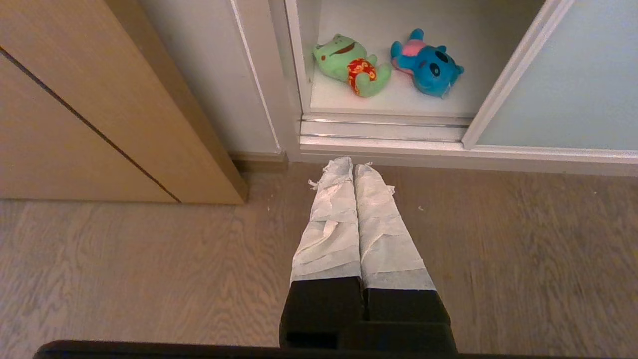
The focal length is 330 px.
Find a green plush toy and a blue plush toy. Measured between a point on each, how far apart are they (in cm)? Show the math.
Green plush toy: pixel (344, 63), depth ≈ 75.4 cm
Blue plush toy: pixel (421, 60), depth ≈ 73.2 cm
Difference in the image plane ≈ 17.3 cm
Depth difference = 75.4 − 73.2 = 2.2 cm
Total distance = √(difference in the image plane² + depth difference²) = √(17.3² + 2.2²) = 17.4 cm
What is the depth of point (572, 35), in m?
0.452
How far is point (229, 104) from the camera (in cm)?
60.8
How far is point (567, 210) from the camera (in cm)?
73.6
